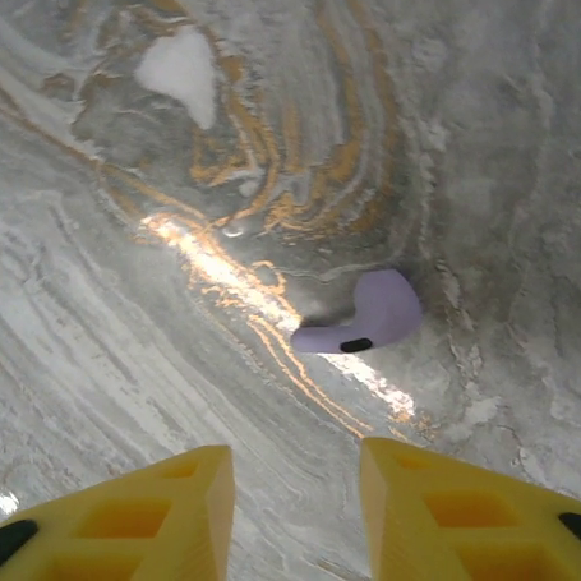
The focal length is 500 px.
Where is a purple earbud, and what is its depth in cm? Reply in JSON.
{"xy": [388, 312], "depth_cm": 11.3}
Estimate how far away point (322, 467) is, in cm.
13.9
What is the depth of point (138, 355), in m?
0.14
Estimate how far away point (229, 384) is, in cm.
13.8
